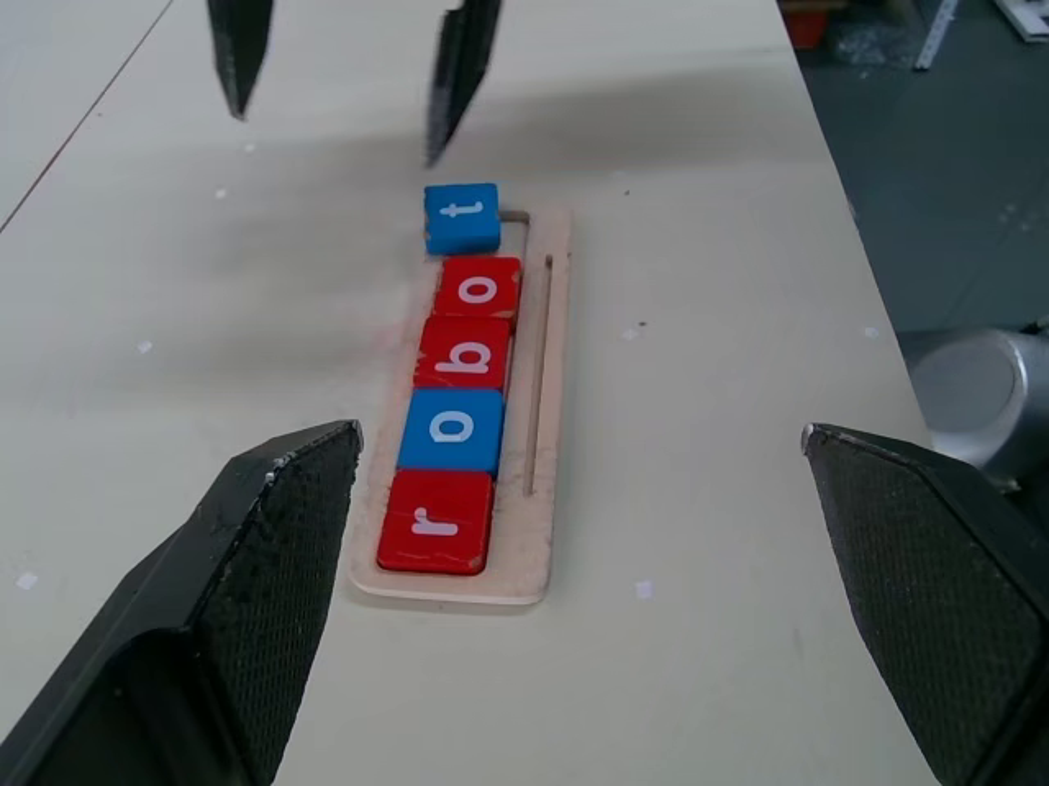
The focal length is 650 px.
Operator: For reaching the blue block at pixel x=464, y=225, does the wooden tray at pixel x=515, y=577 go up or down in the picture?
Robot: up
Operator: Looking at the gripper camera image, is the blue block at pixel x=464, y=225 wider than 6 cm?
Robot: No.
